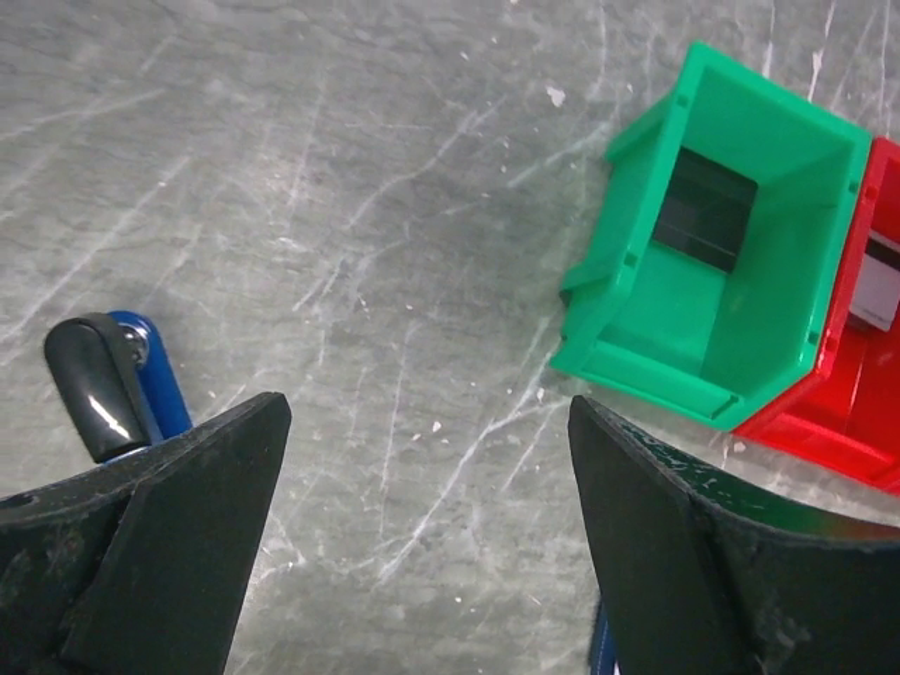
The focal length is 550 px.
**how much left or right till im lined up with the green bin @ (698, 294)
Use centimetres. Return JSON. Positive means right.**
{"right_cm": 16.2}

